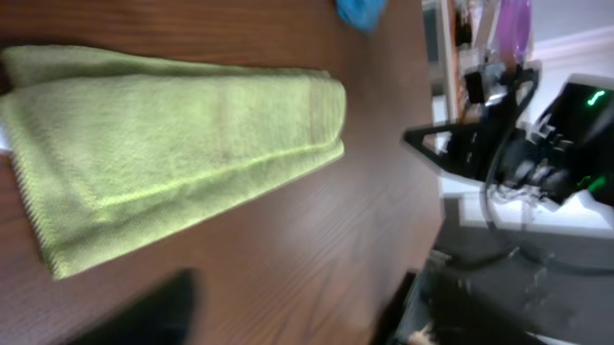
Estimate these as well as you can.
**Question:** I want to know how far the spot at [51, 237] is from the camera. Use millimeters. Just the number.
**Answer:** 166

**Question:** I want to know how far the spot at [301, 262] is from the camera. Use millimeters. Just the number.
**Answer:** 358

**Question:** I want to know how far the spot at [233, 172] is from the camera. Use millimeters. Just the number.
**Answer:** 261

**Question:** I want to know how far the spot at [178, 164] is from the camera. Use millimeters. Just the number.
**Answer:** 215

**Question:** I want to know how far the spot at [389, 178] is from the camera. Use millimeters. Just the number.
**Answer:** 592

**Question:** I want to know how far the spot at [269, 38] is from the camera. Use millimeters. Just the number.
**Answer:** 314

